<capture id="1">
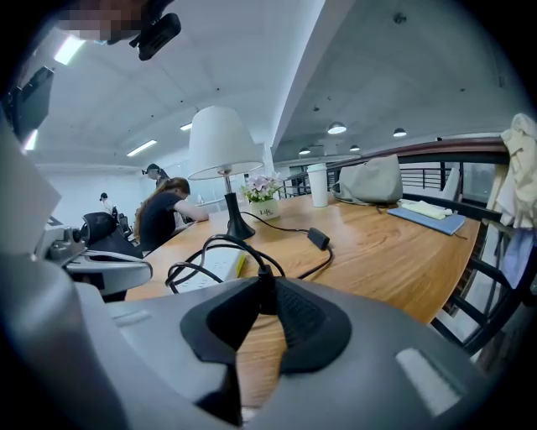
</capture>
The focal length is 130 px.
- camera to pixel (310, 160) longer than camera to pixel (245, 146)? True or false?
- true
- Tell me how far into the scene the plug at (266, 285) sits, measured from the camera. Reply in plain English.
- The camera is 10.2 cm from the plug at (266, 285).
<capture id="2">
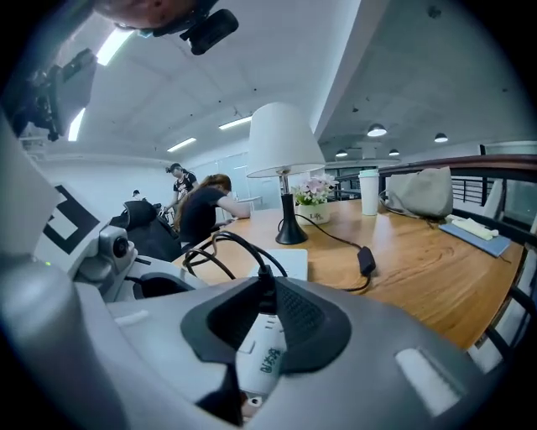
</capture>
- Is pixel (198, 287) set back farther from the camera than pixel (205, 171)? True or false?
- false
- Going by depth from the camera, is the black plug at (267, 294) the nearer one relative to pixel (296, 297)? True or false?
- false
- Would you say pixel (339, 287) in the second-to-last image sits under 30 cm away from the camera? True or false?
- true
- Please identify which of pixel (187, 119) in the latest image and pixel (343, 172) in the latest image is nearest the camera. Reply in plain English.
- It looks like pixel (187, 119) in the latest image is nearer.
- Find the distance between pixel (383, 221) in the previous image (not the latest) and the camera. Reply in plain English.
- It's 27.9 cm away.
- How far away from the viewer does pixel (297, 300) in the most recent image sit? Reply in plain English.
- It's roughly 7.5 cm from the lens.
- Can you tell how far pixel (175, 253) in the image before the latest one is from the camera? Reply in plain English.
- Around 32.7 cm.
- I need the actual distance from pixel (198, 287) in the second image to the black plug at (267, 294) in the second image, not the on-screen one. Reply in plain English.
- 7.1 cm
